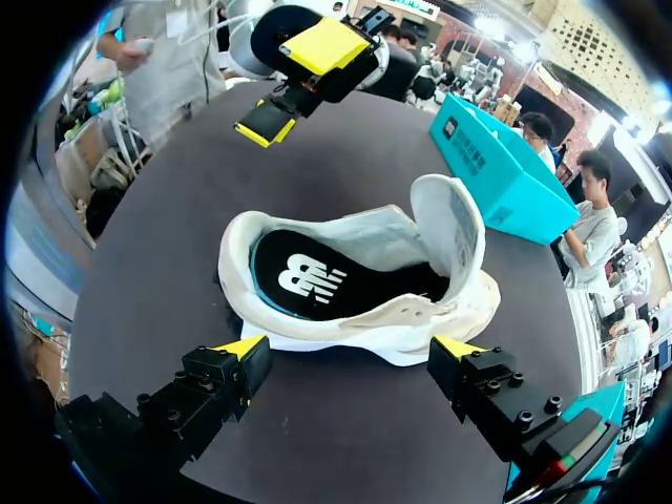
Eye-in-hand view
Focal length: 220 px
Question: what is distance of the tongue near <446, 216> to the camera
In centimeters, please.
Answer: approx. 12.6 centimeters

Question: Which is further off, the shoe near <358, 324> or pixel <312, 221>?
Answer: pixel <312, 221>

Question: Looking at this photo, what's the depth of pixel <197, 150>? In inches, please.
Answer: approx. 12.0 inches

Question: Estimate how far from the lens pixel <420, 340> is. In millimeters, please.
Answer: approx. 160 millimeters

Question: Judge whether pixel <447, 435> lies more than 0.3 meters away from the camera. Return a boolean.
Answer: false

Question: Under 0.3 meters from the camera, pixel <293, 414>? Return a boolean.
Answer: true

